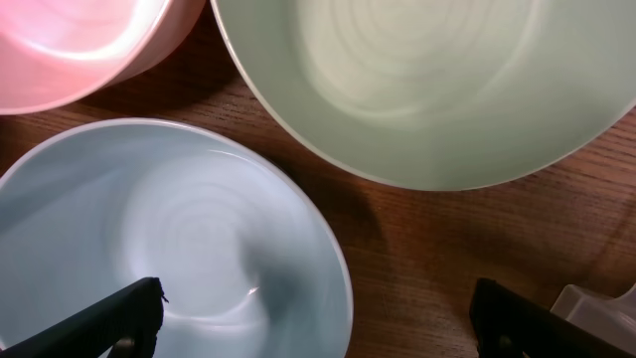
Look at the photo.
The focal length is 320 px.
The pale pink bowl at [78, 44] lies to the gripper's left.
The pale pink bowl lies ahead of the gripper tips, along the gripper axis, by 6.6 cm.
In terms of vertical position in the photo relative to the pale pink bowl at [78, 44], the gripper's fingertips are further down.
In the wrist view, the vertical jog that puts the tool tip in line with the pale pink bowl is 6.5 cm up.
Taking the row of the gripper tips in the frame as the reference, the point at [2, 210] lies above it.
